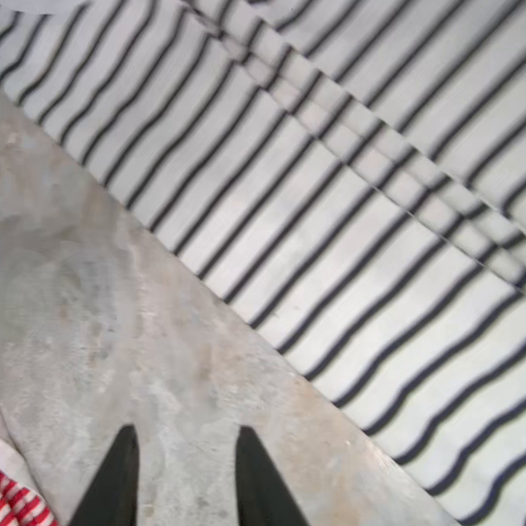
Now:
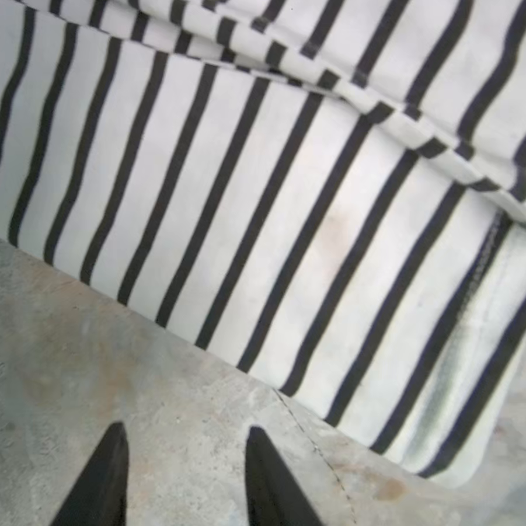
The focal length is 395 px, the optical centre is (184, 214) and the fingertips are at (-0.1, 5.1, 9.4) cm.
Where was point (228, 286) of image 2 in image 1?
[498, 482]
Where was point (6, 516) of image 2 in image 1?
out of view
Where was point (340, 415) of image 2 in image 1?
out of view
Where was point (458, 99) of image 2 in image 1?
out of view
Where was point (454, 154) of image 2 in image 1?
out of view
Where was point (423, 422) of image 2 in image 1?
out of view
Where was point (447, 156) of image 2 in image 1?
out of view
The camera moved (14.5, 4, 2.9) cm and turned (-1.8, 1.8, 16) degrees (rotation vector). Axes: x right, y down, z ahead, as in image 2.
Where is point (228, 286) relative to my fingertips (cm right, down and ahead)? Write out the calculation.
Match in image 1: (498, 482)
Lens distortion: small
With the camera's turn undone = (498, 482) rotated by (1.8, -1.8, -16) degrees = (530, 368)
Parallax in x = 530 - 228 = 302 px
Pixels from centre = 530 - 184 = 346 px
Depth = (focal length * move right - pixels from centre * move ahead) / parallax = (395 * 14.5 - 346 * 2.9) / 302 = (5727.5 - 1003.4) / 302 = 4724.1 / 302 = 15.6 cm
Right of the camera ≈ 1.7 cm
Down from the camera ≈ 2.7 cm
Offset = (right, down, depth) - fingertips = (1.7, 2.7, 15.6) - (-0.1, 5.1, 9.4) = (1.8, -2.4, 6.2) cm
If I closed now, would that point be between the fingertips? no
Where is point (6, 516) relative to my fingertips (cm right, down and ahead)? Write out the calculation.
Match in image 1: out of view, so can't triangulate
Depth by eye ≈ 20.7 cm
Right of the camera ≈ -9.4 cm
Down from the camera ≈ 14.8 cm
Offset = (right, down, depth) - fingertips = (-9.4, 14.8, 20.7) - (-0.1, 5.1, 9.4) = (-9.3, 9.7, 11.3) cm
If I closed now, would that point be between the fingertips? no
